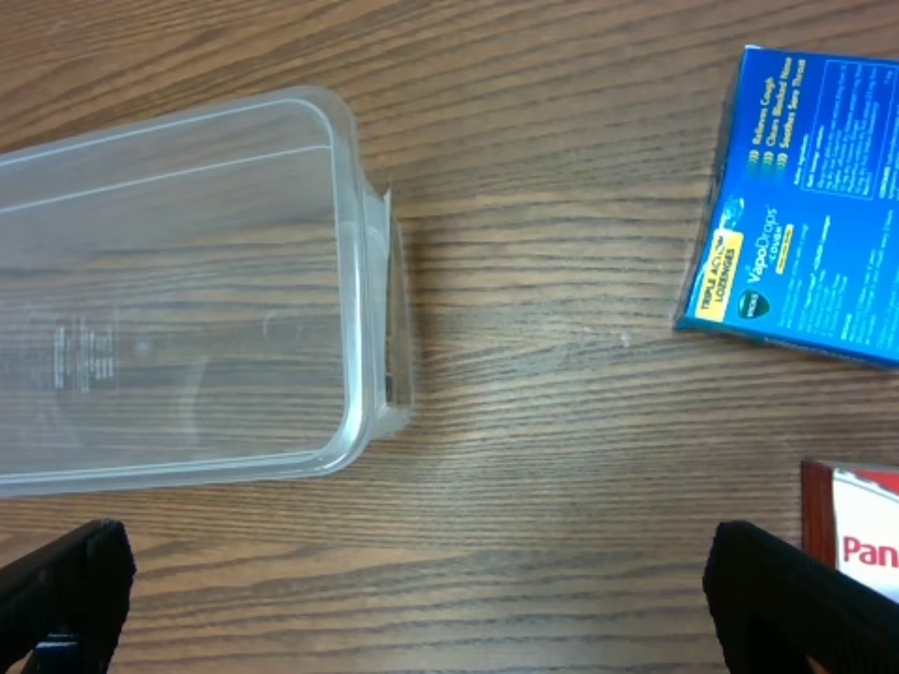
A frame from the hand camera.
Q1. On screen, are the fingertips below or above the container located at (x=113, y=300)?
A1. The fingertips appear below the container located at (x=113, y=300) in the image.

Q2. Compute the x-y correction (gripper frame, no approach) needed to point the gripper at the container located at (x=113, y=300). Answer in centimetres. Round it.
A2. The gripper should go 17 centimetres left and 5 centimetres down.

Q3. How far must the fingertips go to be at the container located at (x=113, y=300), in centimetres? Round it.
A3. The container located at (x=113, y=300) is 30 centimetres away.

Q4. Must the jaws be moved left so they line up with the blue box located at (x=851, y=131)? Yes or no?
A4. No.

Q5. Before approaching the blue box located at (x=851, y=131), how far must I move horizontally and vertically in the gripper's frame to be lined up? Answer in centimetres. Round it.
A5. To line the gripper up with the blue box located at (x=851, y=131) in its own frame, it should move 16 centimetres right and 5 centimetres up.

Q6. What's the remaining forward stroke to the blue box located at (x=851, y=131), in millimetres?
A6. Roughly 166 millimetres.

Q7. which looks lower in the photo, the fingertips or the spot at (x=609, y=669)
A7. In the photo, the spot at (x=609, y=669) appears lower than the fingertips.

